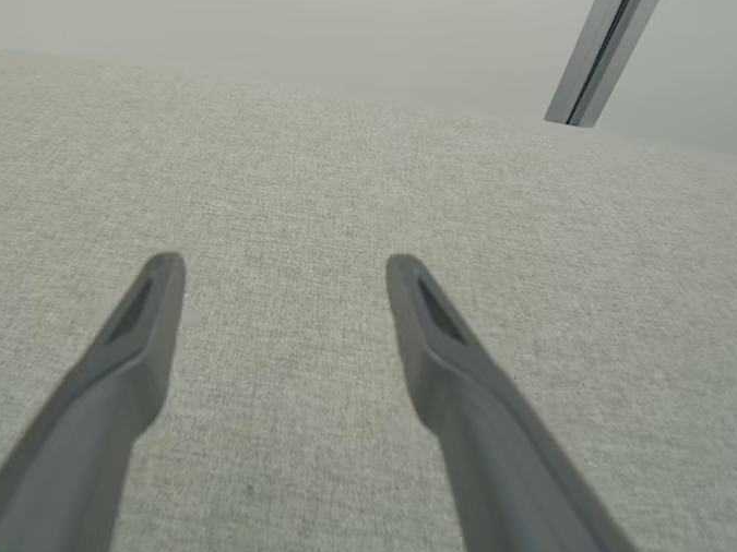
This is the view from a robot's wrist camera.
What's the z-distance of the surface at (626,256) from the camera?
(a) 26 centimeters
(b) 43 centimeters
(a) 26 centimeters
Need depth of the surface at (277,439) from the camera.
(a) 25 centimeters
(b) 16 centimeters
(b) 16 centimeters
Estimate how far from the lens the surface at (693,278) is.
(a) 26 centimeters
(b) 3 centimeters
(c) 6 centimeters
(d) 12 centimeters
(a) 26 centimeters
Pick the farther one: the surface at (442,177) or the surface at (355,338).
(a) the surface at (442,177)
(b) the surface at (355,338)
(a) the surface at (442,177)
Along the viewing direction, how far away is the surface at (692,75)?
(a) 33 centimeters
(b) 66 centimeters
(b) 66 centimeters
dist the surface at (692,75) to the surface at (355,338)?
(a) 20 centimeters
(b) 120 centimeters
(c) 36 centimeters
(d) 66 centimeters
(d) 66 centimeters
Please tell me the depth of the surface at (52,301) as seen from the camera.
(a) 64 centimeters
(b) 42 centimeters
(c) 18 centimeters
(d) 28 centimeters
(c) 18 centimeters
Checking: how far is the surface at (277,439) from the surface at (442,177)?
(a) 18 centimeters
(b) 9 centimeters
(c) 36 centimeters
(a) 18 centimeters
